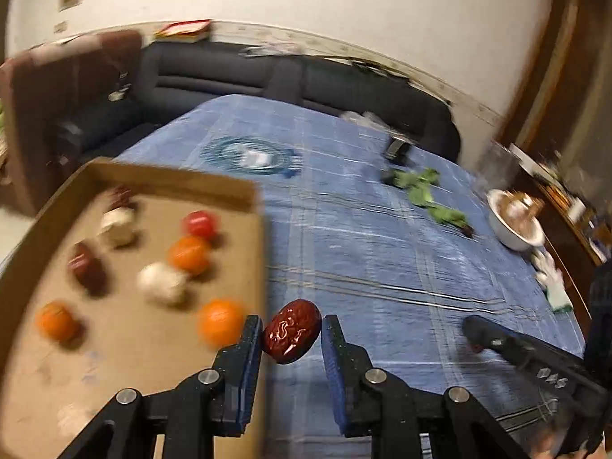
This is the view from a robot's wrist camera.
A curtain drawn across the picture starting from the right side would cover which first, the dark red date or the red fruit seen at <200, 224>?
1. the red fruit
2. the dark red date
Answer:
2.
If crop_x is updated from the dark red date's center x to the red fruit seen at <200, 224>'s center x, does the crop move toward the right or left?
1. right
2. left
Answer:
2.
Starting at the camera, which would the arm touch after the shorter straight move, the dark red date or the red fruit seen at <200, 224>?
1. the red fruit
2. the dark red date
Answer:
2.
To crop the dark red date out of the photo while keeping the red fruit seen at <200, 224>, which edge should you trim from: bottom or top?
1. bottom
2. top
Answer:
1.
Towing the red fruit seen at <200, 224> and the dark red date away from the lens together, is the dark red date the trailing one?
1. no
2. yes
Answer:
2.
